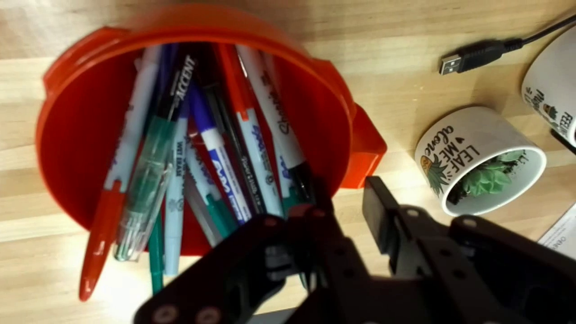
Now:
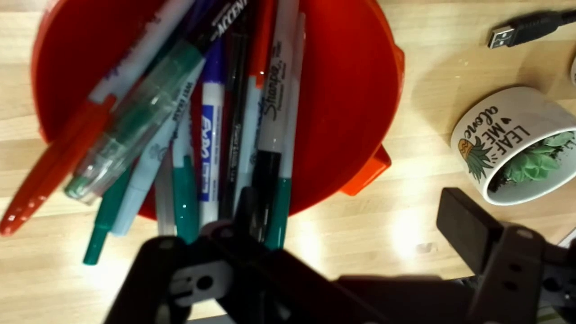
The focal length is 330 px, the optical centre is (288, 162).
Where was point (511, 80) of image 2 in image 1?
[466, 101]
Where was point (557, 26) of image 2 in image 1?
[501, 53]
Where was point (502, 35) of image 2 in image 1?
[450, 63]
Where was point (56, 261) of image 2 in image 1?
[44, 279]
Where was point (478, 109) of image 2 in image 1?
[437, 128]
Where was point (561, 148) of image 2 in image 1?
[516, 163]
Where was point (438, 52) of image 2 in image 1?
[393, 79]
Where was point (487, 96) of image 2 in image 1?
[445, 115]
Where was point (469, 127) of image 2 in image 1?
[428, 145]
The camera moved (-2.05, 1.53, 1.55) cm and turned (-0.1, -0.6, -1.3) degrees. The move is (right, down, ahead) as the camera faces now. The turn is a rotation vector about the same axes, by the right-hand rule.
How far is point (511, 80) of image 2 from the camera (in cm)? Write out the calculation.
Same point in image 1: (466, 101)
Lens distortion: small
Corrected for the turn = (466, 101) rotated by (0.1, 0.6, 1.3) degrees = (472, 104)
Disparity in x = 472 - 511 = -39 px
Pixels from centre = 472 - 288 = 184 px
Depth = (focal length * move right - pixels from centre * move ahead) / disparity = (330 * (-2.05) - 184 * 1.55) / (-39) = (-676.5 - 285.2) / (-39) = -961.7 / (-39) = 24.7 cm
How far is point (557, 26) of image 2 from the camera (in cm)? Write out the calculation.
Same point in image 1: (501, 53)
Lens distortion: small
Corrected for the turn = (501, 53) rotated by (0.1, 0.6, 1.3) degrees = (509, 57)
Disparity in x = 509 - 557 = -48 px
Pixels from centre = 509 - 288 = 221 px
Depth = (focal length * move right - pixels from centre * move ahead) / disparity = (330 * (-2.05) - 221 * 1.55) / (-48) = (-676.5 - 342.55) / (-48) = -1019.05 / (-48) = 21.2 cm
